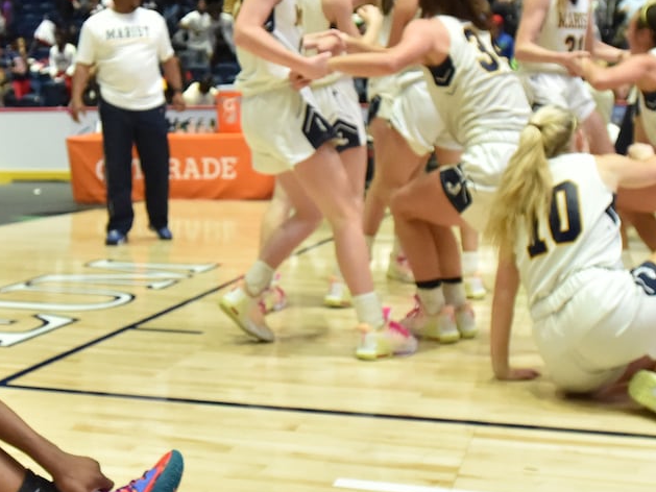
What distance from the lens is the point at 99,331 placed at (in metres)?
4.25

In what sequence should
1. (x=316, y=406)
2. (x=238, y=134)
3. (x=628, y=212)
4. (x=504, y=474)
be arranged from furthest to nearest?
(x=238, y=134), (x=628, y=212), (x=316, y=406), (x=504, y=474)

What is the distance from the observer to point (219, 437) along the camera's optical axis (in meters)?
2.92

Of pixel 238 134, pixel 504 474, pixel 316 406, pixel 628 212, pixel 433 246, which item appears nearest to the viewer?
pixel 504 474

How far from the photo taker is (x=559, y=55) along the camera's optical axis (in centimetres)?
488

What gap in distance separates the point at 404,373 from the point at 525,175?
33.6 inches

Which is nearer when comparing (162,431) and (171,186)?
(162,431)

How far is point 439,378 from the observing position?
11.9 ft

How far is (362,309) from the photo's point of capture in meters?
3.91

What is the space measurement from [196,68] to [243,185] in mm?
4960

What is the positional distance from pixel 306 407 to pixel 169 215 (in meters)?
5.52

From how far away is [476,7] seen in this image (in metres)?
4.06

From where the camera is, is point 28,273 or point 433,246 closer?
point 433,246

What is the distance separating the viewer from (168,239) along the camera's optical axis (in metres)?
7.20

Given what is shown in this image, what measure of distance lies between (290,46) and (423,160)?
1081 millimetres

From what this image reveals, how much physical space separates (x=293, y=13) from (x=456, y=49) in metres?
0.57

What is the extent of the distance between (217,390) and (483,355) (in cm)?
103

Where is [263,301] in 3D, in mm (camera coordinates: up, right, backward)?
(-210, -244, -4178)

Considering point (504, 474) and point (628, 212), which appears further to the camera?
point (628, 212)

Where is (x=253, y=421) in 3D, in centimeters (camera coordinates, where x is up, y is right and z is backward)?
(-49, -21, -307)

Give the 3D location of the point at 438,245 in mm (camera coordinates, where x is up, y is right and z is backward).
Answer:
(1, 388, -4080)

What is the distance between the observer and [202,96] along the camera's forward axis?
11.9 meters

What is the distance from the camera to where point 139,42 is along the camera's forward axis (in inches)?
272
